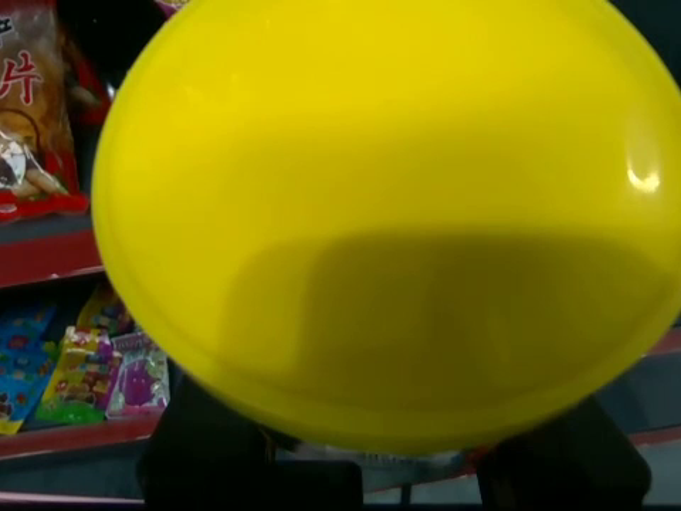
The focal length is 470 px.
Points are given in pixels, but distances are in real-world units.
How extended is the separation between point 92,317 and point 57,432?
205 mm

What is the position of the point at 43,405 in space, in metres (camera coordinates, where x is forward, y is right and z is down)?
(0.718, -0.475, 0.240)

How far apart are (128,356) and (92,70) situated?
44.4cm

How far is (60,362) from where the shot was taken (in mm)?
764

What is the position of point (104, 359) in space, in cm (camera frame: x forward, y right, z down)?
(75.8, -39.5, 17.5)

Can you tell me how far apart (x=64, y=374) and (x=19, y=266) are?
434mm

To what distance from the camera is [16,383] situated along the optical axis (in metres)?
0.746

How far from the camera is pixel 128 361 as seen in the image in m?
0.743

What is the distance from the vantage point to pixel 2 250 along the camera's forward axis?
394mm

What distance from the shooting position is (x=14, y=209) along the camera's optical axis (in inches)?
15.80

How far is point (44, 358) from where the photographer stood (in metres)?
0.776

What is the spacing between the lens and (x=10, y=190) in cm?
39.6

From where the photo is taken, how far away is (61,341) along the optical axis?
797 millimetres

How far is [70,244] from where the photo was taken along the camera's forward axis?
0.392 meters

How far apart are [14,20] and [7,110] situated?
0.099 metres

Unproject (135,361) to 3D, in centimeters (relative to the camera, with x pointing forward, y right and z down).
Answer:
(74.1, -33.4, 17.3)
